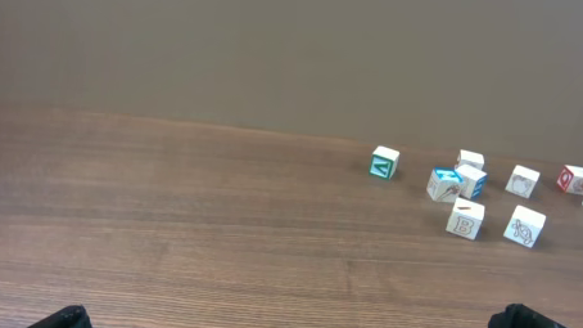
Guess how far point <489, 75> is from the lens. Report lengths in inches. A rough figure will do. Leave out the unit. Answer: 23
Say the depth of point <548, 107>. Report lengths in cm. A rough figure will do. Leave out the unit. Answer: 61
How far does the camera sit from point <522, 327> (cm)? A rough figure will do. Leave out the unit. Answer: 8
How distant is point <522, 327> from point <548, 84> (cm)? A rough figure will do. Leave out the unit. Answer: 62
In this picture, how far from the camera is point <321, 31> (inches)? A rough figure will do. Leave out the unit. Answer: 22
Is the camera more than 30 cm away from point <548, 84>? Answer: Yes
